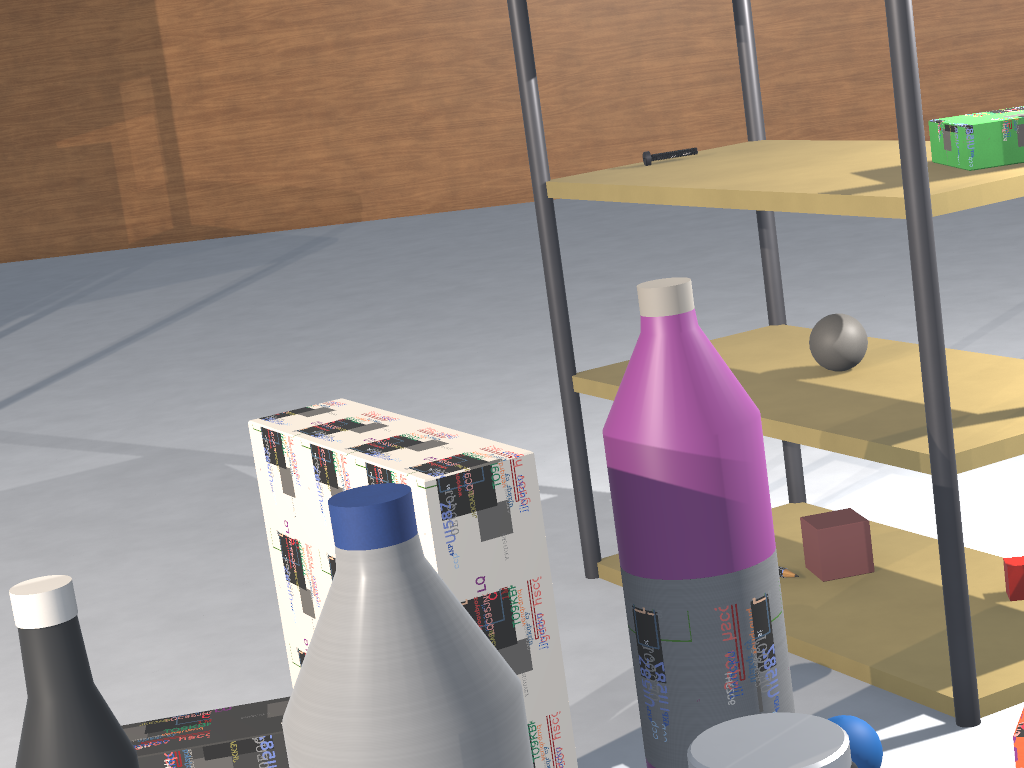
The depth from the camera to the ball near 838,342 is 1.4 meters.
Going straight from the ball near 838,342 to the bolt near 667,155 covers 0.2 meters.
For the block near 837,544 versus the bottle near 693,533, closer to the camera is the bottle.
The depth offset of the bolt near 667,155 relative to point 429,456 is 0.7 meters.
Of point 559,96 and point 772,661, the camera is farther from point 559,96.
